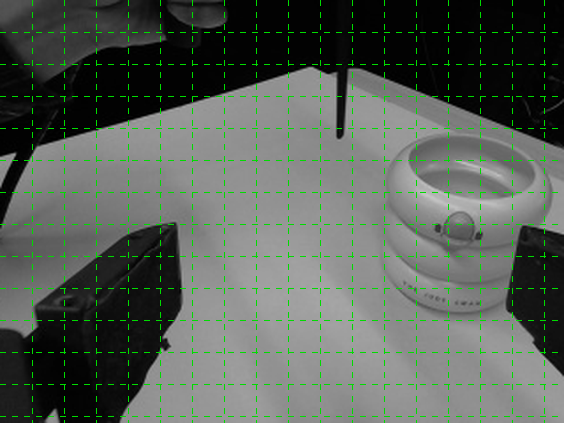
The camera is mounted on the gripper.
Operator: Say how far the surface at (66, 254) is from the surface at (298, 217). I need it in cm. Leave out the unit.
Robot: 21.8
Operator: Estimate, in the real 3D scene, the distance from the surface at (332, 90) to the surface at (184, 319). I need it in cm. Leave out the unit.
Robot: 42.9
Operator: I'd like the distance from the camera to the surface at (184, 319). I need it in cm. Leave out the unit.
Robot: 29.4
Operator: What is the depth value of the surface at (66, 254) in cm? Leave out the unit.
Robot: 36.4
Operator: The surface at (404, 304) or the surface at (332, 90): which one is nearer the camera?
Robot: surface at (404, 304)
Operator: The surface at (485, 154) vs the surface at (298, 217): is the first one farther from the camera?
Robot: no
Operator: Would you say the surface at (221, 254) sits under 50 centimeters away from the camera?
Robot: yes
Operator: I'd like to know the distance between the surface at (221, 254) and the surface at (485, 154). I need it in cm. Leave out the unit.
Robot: 23.0
